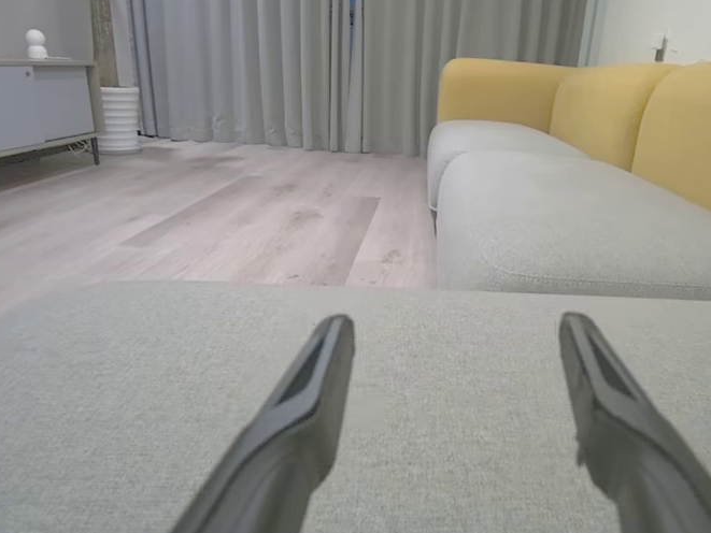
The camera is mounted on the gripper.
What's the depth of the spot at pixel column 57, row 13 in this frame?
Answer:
3.012 metres
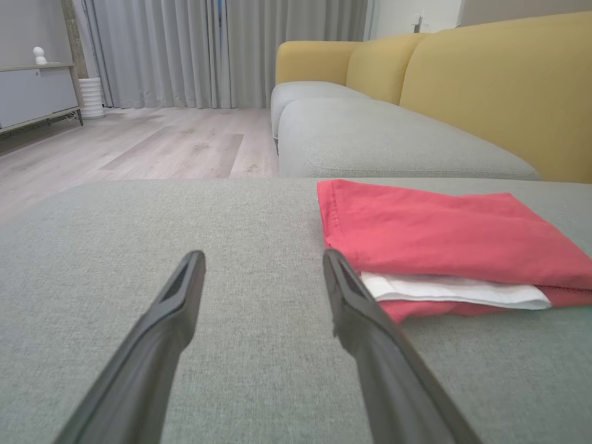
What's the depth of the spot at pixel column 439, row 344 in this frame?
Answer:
0.203 metres
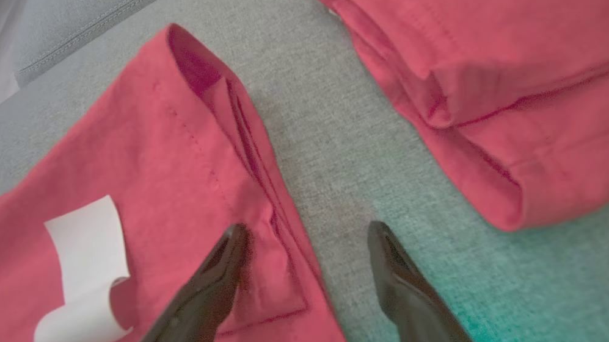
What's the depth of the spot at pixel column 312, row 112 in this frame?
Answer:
0.126 metres
